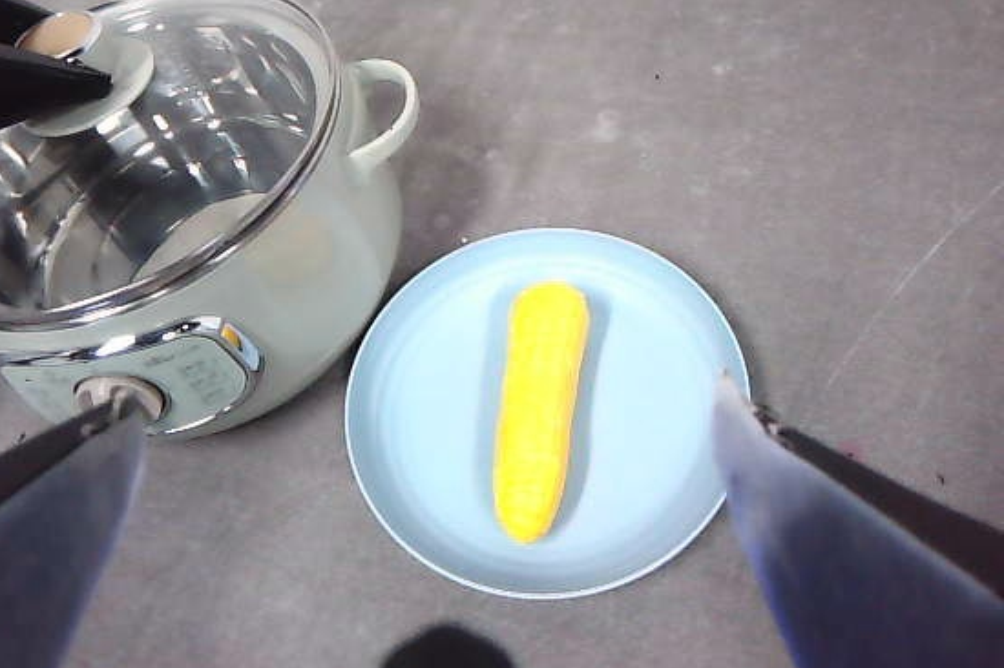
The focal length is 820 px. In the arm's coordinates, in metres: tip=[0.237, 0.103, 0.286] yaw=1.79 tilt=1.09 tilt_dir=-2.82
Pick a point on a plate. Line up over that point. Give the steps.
Plate: pixel (420, 444)
Spot straight below the gripper: below the picture
Error right in the picture: about -0.056 m
Error up in the picture: about 0.138 m
Picture right, in the arm's axes = (cos(yaw), sin(yaw)) = (cos(1.79), sin(1.79)) = (-0.217, 0.976)
Picture up, in the arm's axes = (-sin(yaw), cos(yaw)) = (-0.976, -0.217)
Move = error right * picture right + error up * picture up = -0.056 * (-0.217, 0.976) + 0.138 * (-0.976, -0.217) = (-0.123, -0.085) m
Target = tip + move = (0.237, 0.103) + (-0.123, -0.085) = (0.114, 0.018) m
Distance to move = sqrt((-0.123)^2 + (-0.085)^2) = 0.150 m
Lined up before moving (within 0.02 m)? 0.150 >= 0.02, so no
